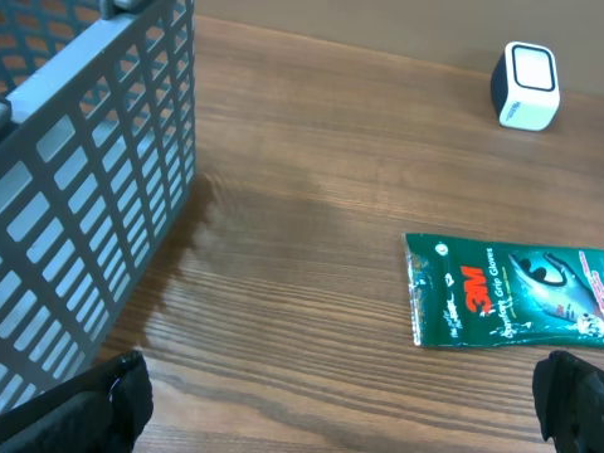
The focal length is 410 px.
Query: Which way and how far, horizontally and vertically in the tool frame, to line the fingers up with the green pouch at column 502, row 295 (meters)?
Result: You'd move 0.175 meters right and 0.201 meters down.
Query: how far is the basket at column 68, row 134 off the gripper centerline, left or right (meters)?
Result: Estimate: 0.157 meters left.
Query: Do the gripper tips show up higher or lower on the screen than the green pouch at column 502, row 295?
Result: The gripper tips are lower in the frame.
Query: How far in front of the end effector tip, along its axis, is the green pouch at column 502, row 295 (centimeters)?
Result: I'd say 31.2 centimeters.
